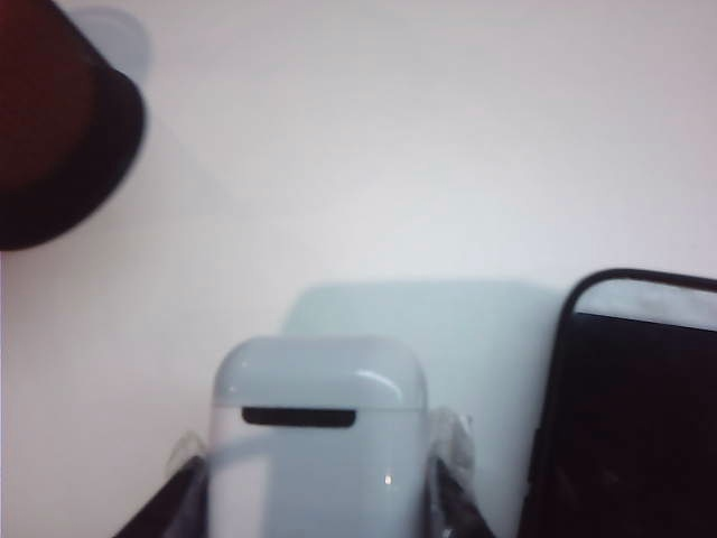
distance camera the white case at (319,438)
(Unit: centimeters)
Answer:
8.7 centimeters
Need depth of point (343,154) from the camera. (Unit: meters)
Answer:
0.175 meters
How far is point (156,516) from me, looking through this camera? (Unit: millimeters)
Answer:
78 millimeters
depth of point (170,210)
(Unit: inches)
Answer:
7.2 inches
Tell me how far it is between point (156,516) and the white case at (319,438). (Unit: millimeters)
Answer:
27 millimeters
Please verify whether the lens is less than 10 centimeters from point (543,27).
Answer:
no
